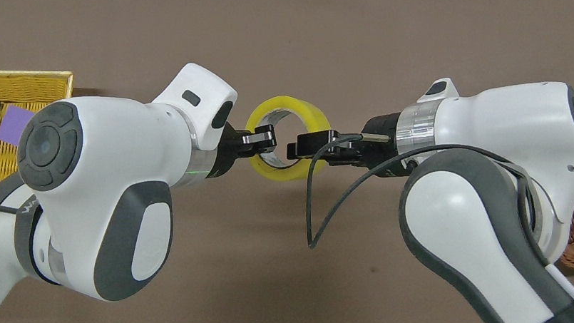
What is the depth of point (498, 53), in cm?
90.1
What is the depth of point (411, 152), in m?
0.519
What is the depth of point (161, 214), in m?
0.439
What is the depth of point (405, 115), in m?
0.537
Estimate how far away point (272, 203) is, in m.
0.863
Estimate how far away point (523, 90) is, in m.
0.452
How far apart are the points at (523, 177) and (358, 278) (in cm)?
48.6
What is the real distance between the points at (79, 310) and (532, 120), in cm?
76.0
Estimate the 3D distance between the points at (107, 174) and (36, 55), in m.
0.618
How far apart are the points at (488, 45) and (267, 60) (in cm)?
41.0
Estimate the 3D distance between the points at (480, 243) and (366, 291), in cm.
52.2
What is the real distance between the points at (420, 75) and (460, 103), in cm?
41.3
